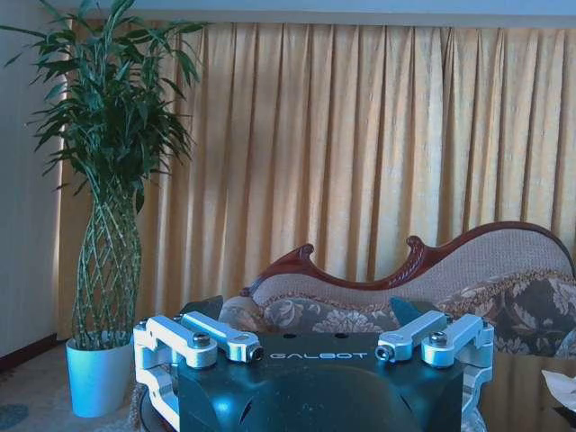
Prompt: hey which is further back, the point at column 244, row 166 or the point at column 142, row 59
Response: The point at column 244, row 166.

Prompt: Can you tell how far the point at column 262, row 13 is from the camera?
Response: Approx. 2.30 metres.

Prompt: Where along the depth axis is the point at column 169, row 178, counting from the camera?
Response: Approx. 2.50 metres.

